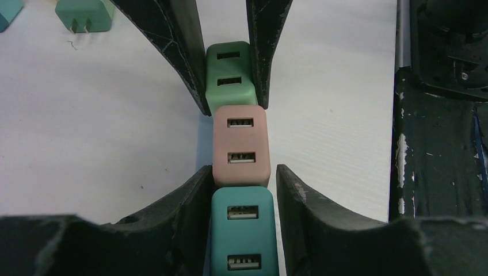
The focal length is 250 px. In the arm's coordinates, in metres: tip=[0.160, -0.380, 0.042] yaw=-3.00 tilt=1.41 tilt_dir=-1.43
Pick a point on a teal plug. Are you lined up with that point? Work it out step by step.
Teal plug: at (85, 15)
Spot straight below the gripper: (244, 169)
Error right in the picture ~ -0.151 m
Error up in the picture ~ 0.163 m
Picture right, in the arm's axes = (cos(yaw), sin(yaw)) = (cos(-3.00), sin(-3.00)) = (-0.990, -0.141)
Picture up, in the arm's axes = (-sin(yaw), cos(yaw)) = (0.141, -0.990)
Move = error right * picture right + error up * picture up = -0.151 * (-0.990, -0.141) + 0.163 * (0.141, -0.990) = (0.172, -0.140) m
New position = tip + move = (0.160, -0.380) + (0.172, -0.140) = (0.332, -0.520) m
Distance to move = sqrt(0.172**2 + (-0.140)**2) = 0.222 m
Lined up (within 0.02 m)? 0.222 >= 0.02, so no
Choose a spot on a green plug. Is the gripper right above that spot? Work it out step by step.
Green plug: at (231, 90)
Spot straight below the gripper: (244, 169)
Error right in the picture ~ -0.006 m
Error up in the picture ~ 0.025 m
Picture right, in the arm's axes = (cos(yaw), sin(yaw)) = (cos(-3.00), sin(-3.00)) = (-0.990, -0.141)
Picture up, in the arm's axes = (-sin(yaw), cos(yaw)) = (0.141, -0.990)
Move = error right * picture right + error up * picture up = -0.006 * (-0.990, -0.141) + 0.025 * (0.141, -0.990) = (0.009, -0.024) m
New position = tip + move = (0.160, -0.380) + (0.009, -0.024) = (0.169, -0.404) m
Distance to move = sqrt(0.009**2 + (-0.024)**2) = 0.026 m
Lined up (within 0.02 m)? 0.026 >= 0.02, so no
